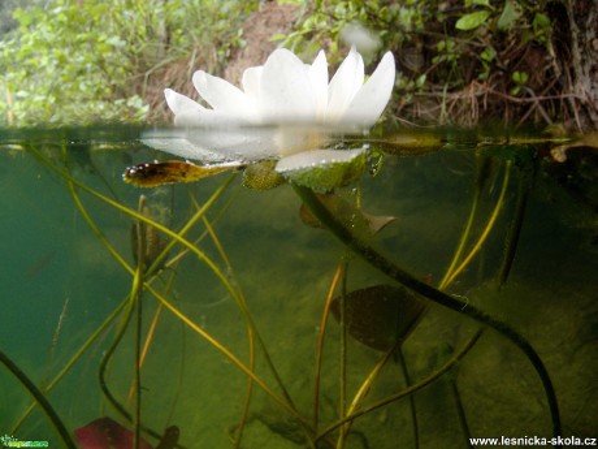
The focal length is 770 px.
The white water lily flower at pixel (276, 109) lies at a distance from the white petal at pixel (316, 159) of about 3.8 cm.
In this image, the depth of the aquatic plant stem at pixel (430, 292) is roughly 38.9 cm.
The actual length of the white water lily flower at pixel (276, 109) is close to 12.3 cm.
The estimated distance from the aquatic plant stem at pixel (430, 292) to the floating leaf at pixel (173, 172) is 14.1 cm.
